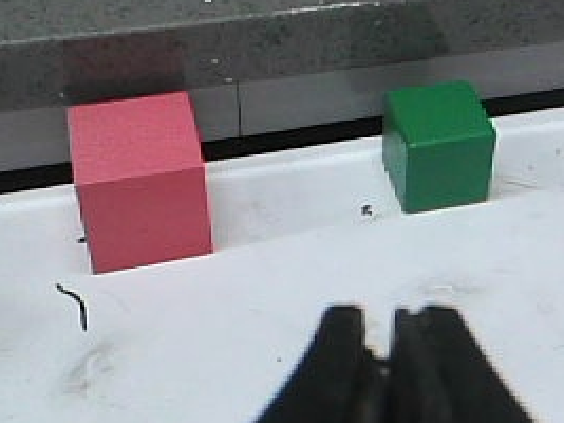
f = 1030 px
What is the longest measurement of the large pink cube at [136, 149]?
about 8.1 cm

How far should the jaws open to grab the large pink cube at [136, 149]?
about 5.8 cm

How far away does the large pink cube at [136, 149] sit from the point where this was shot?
about 49.4 cm

